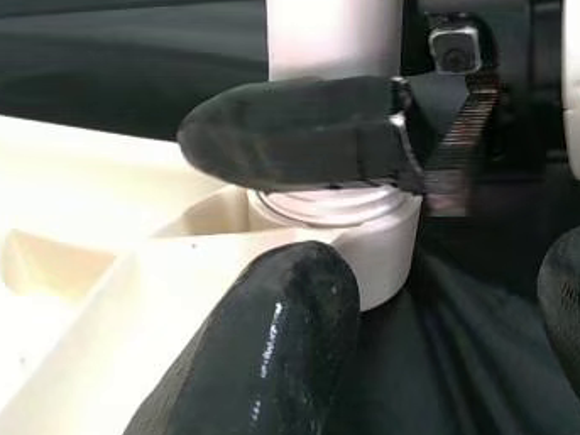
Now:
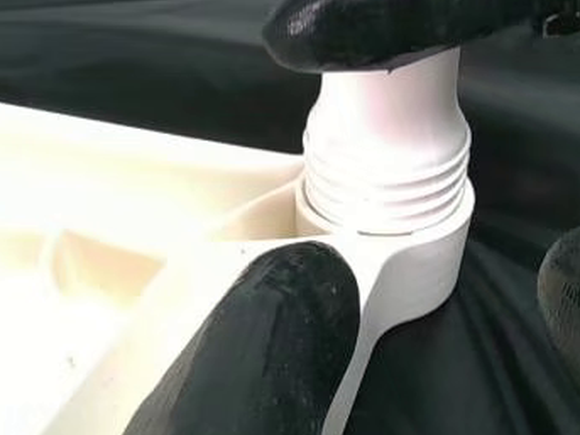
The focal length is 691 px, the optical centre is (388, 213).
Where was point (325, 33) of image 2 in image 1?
moved
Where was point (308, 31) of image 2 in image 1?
moved
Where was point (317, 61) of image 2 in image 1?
moved
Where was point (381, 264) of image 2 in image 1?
hidden
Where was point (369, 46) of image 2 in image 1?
moved
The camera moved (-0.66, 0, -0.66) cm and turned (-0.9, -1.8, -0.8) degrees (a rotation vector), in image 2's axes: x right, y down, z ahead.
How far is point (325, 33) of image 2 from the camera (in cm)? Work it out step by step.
In image 1: it moved, so can't triangulate
Estimated depth ~ 13.1 cm
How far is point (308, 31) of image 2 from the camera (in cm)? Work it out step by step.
In image 1: it moved, so can't triangulate
Estimated depth ~ 13.2 cm
